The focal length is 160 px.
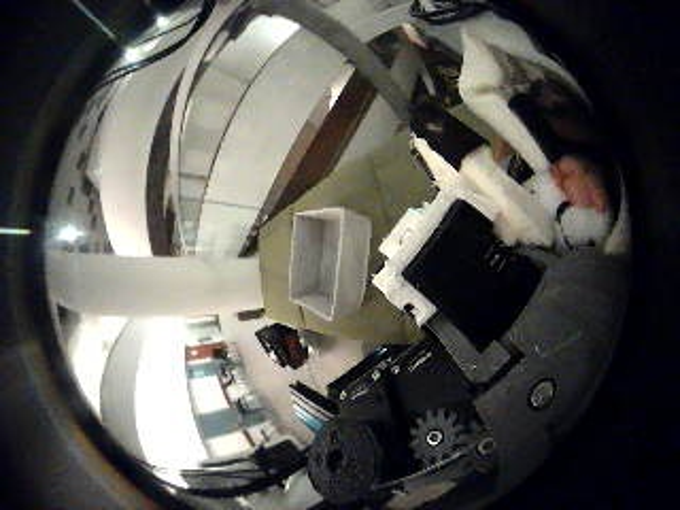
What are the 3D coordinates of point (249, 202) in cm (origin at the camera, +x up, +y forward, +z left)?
(128.4, 381.8, 231.1)

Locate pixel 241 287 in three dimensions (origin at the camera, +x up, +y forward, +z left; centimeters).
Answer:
(-32.3, 127.6, 85.2)

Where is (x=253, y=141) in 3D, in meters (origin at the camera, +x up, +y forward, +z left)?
(2.306, 2.695, 1.742)

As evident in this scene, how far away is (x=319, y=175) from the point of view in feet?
13.433

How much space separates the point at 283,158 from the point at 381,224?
12.889 ft

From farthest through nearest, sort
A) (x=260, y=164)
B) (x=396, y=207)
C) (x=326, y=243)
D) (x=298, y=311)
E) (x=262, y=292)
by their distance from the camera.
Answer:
(x=260, y=164), (x=262, y=292), (x=298, y=311), (x=326, y=243), (x=396, y=207)

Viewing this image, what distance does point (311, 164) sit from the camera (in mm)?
4014

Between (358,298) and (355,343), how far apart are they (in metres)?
0.857

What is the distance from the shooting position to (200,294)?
1.004 metres

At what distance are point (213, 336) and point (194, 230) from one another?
528.1 centimetres

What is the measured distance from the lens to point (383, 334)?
517mm

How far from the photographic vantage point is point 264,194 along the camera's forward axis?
3869 mm

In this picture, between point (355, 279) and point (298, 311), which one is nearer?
point (355, 279)

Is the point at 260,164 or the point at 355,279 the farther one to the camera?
the point at 260,164

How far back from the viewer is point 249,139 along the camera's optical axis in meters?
2.607

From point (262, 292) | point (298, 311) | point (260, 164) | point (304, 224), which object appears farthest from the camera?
point (260, 164)

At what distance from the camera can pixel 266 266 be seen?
3.888 feet

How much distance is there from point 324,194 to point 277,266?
0.600 metres

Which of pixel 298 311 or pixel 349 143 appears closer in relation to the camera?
pixel 298 311

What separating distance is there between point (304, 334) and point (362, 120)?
5.041 m

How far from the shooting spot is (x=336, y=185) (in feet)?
2.287

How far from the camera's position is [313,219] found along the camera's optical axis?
2.135 ft

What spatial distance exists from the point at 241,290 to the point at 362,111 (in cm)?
517.7
